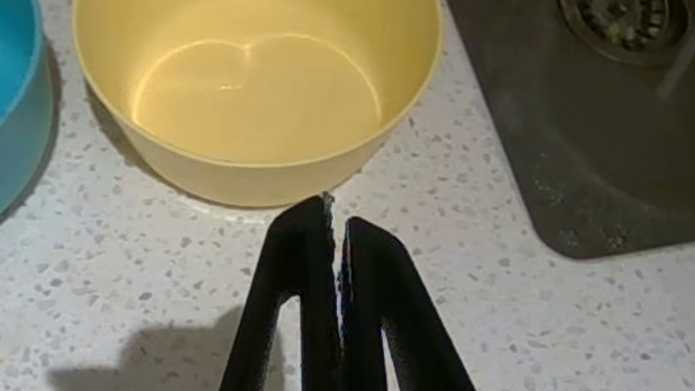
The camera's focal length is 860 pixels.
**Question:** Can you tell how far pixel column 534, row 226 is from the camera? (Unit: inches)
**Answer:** 12.0 in

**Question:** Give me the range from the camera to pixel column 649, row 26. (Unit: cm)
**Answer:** 68.7 cm

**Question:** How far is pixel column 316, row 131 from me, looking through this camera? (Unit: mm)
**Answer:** 310 mm

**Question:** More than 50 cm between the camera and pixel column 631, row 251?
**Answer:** no

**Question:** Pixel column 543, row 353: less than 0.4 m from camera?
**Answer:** yes

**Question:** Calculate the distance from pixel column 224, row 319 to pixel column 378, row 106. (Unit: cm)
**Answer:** 9.9 cm

